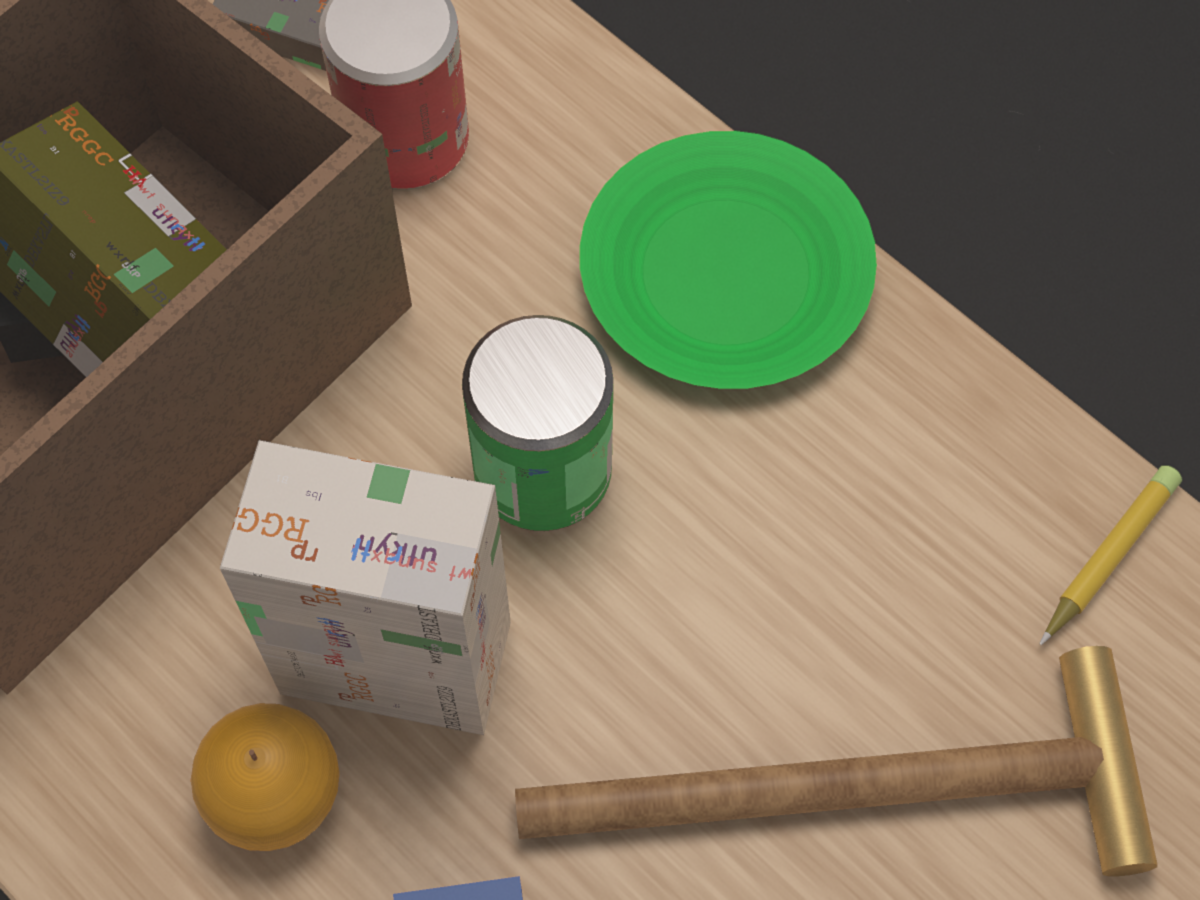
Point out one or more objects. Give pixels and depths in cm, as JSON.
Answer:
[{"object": "marker", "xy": [1113, 548], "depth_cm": 101.9}, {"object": "box", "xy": [372, 585], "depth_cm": 83.3}]

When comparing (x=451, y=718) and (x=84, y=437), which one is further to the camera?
(x=451, y=718)

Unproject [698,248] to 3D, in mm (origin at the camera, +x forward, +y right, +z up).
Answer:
(1104, 56, 114)

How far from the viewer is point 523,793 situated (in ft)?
3.129

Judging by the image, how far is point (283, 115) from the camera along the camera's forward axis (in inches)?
38.76

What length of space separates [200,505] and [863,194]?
1213mm

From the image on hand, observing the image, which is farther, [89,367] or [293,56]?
[293,56]

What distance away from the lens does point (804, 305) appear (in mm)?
1088

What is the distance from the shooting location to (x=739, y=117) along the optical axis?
7.033 ft

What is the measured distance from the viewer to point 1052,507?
1.043 meters

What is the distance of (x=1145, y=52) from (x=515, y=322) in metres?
1.431

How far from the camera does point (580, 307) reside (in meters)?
1.093

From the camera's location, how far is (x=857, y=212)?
1095 millimetres

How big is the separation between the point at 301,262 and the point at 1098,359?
49.31 inches

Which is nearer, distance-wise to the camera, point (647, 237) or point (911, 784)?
point (911, 784)

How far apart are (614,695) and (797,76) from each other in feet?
4.275

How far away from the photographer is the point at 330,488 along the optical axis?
0.852 m

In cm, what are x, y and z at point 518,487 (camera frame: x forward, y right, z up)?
(98.3, -4.1, -1.9)
